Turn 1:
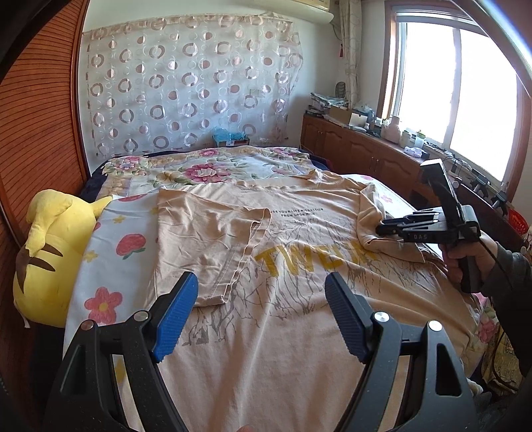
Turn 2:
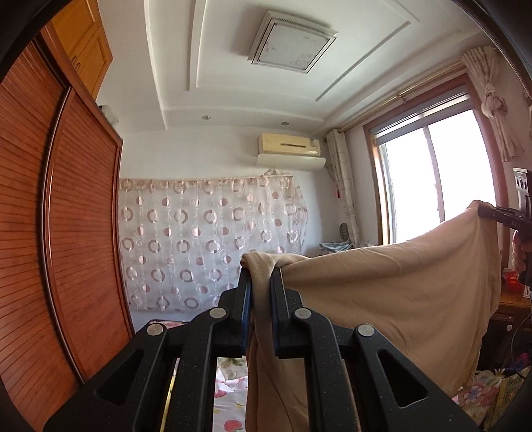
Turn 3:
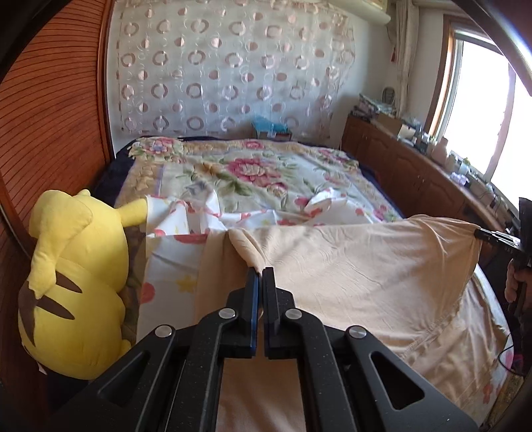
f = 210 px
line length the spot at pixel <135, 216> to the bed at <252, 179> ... 55.1 centimetres
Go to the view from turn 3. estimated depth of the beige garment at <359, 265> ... 24.6 centimetres
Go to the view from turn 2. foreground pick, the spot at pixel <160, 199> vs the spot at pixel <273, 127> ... The spot at pixel <160, 199>
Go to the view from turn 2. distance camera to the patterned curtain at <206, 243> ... 209.6 centimetres
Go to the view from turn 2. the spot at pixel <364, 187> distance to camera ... 216.1 centimetres
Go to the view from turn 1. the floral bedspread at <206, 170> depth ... 107.4 centimetres
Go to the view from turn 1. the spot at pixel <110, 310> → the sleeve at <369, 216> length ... 39.2 centimetres
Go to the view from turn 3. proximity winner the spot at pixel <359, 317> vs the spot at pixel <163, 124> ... The spot at pixel <359, 317>
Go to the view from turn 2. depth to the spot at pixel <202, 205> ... 209.6 centimetres
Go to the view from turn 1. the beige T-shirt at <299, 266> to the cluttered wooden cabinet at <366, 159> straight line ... 153.6 centimetres
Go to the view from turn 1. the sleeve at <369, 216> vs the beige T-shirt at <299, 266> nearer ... The beige T-shirt
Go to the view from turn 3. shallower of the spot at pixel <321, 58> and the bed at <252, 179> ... The bed at <252, 179>
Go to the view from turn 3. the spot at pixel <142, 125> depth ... 148.2 centimetres
